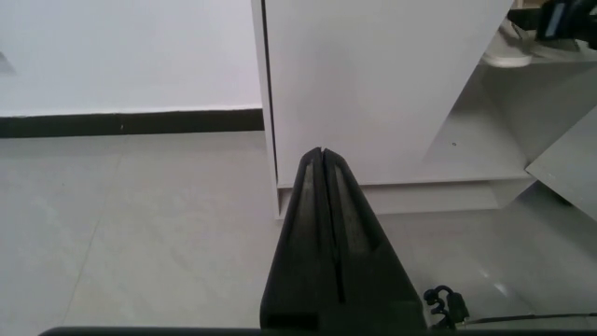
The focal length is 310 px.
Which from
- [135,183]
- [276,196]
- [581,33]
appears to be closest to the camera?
[581,33]

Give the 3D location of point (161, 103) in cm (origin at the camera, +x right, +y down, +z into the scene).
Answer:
(-29.1, -15.3, 65.4)

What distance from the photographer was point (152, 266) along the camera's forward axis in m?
0.553

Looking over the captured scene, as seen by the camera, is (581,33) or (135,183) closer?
(581,33)

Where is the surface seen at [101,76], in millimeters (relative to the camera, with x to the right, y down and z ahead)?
(-385, -193, 595)

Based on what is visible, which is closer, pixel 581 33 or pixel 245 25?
pixel 581 33

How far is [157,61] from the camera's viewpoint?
0.578m

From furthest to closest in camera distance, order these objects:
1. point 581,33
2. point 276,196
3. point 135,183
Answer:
point 135,183 → point 276,196 → point 581,33

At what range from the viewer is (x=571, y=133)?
1.416 ft

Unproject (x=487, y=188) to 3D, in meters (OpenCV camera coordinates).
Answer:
(0.395, 0.029, 0.623)

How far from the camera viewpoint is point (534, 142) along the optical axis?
19.67 inches

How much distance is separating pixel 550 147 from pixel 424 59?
1.006 feet

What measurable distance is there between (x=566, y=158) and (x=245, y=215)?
1.783 feet

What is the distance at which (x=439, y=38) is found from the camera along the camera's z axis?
30.2cm

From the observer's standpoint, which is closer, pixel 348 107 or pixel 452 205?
pixel 348 107

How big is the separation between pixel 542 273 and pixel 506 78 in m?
0.366

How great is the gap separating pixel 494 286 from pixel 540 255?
125 millimetres

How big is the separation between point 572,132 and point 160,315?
2.284 feet

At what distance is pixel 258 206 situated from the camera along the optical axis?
0.622m

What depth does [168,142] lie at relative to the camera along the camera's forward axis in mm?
705

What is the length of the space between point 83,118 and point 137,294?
41.1cm

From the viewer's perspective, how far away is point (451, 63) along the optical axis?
12.85 inches

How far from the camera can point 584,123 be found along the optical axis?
1.358ft
